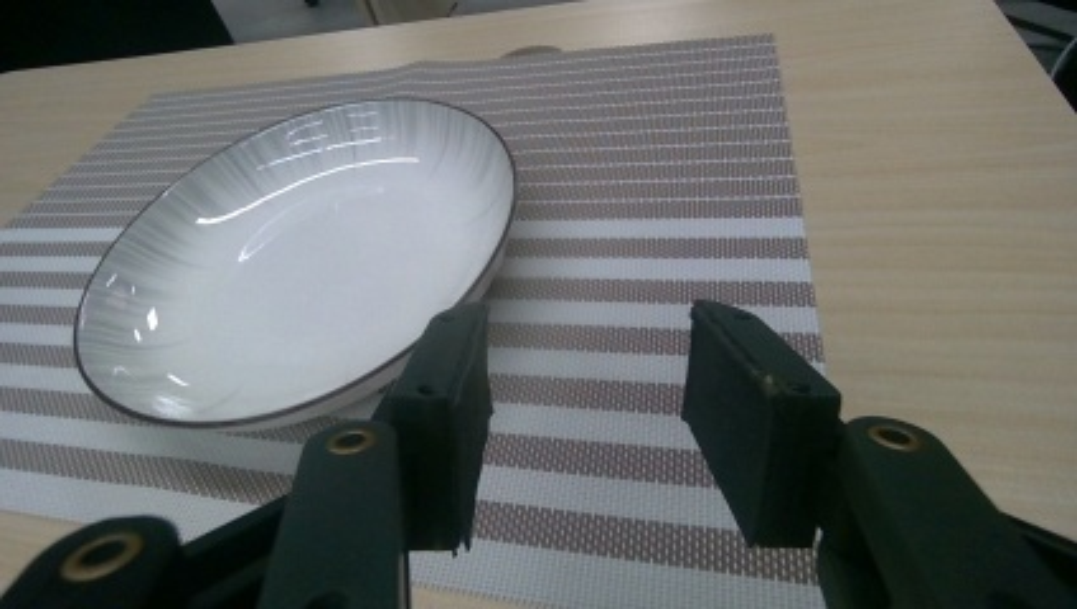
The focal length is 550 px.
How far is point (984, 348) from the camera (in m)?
0.174
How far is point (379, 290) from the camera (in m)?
0.239
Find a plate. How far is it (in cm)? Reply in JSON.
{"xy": [278, 275], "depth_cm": 25.8}
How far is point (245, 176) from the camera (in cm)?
27.9
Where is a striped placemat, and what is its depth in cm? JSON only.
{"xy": [641, 128], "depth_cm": 28.1}
